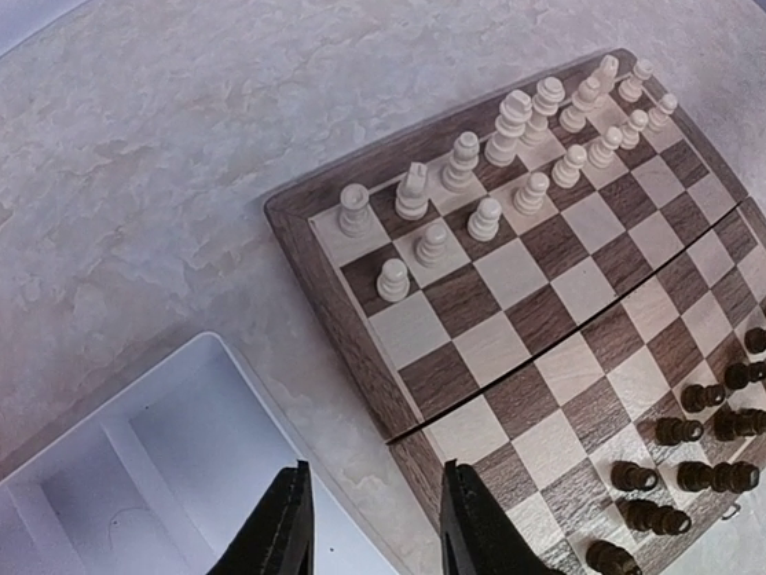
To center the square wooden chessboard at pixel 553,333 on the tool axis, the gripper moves 3.6 inches right and 2.2 inches down.
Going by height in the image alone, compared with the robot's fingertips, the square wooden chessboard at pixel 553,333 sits higher.
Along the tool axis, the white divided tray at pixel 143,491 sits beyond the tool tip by 3.1 inches.
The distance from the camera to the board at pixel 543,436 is 8.4 inches.
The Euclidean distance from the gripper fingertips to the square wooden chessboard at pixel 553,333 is 6.6 inches.
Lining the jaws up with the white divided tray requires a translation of 4.9 inches left and 5.2 inches down.
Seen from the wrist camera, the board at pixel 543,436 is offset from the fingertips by 3.3 inches right.
